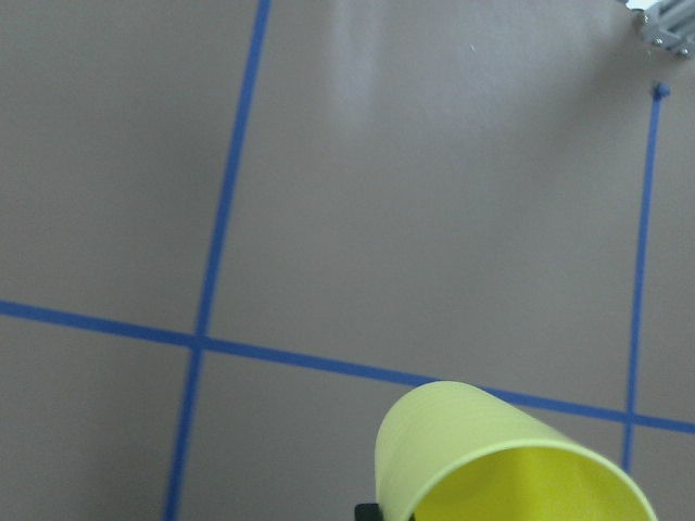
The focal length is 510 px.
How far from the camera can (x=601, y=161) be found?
484 mm

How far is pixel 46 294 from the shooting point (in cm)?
36.5

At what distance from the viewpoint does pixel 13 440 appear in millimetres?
355

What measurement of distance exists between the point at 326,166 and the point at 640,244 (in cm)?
31.4

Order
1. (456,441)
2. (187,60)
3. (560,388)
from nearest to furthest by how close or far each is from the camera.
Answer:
(456,441), (187,60), (560,388)

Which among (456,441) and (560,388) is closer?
(456,441)

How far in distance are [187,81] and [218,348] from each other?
21.0 centimetres

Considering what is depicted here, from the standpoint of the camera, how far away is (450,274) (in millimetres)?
442

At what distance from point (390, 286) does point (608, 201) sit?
0.767 ft

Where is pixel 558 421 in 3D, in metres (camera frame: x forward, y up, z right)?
(0.457, -0.143, 0.191)

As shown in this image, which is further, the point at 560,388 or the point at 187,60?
the point at 560,388

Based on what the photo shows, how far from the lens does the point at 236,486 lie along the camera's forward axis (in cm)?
38.9

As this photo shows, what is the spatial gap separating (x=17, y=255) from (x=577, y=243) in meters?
0.47

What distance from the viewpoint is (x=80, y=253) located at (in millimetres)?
372

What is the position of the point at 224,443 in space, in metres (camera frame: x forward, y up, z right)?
(0.388, -0.138, -0.095)

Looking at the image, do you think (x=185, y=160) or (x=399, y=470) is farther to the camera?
(x=185, y=160)

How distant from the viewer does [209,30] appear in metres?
0.40

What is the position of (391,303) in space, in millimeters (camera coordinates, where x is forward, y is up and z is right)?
(428, -34, 37)

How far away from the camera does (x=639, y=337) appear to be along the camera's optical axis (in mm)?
481

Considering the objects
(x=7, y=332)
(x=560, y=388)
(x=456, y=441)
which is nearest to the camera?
(x=456, y=441)

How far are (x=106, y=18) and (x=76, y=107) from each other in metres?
0.07

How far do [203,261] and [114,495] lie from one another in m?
0.18

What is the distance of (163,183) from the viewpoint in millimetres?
389
